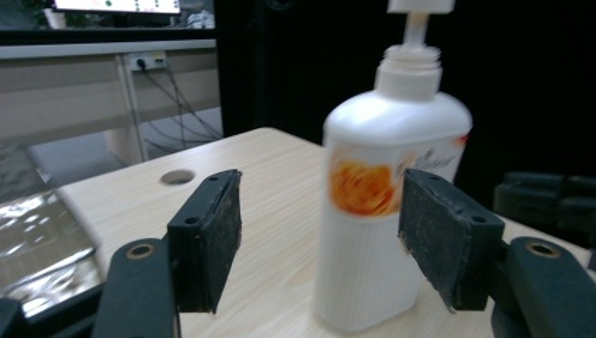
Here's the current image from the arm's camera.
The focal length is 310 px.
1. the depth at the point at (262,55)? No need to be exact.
about 135cm
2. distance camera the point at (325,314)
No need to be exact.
about 25cm
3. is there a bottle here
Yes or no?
yes
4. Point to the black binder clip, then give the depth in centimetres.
not in frame
